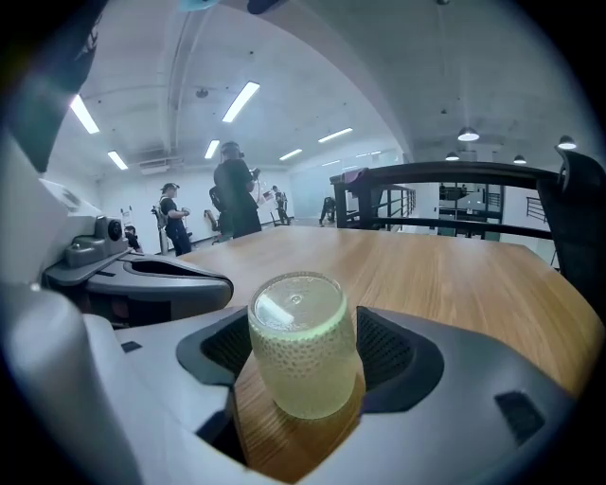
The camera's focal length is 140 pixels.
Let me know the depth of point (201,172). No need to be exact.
Point (201,172) sits 421 centimeters from the camera.
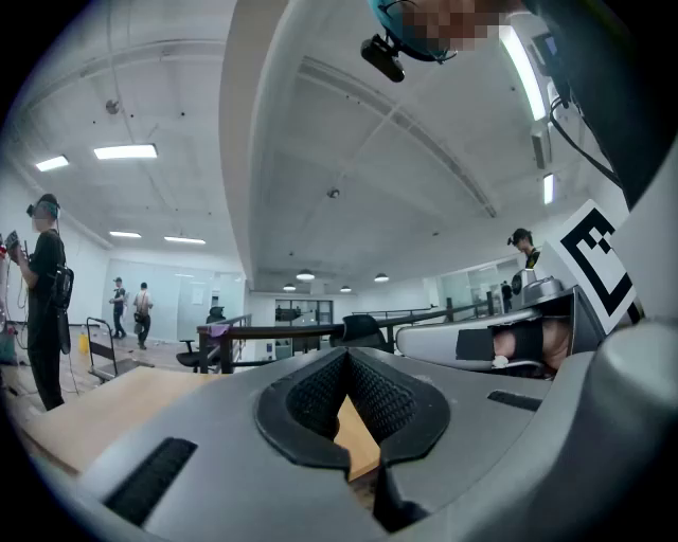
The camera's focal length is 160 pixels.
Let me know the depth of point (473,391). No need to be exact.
Point (473,391) sits 5 centimeters from the camera.
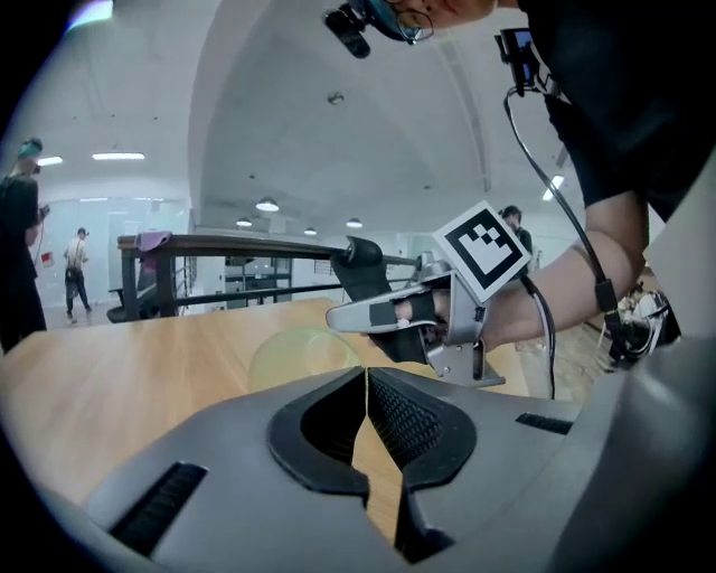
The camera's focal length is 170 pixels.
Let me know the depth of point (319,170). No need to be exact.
Point (319,170) sits 341 centimeters from the camera.
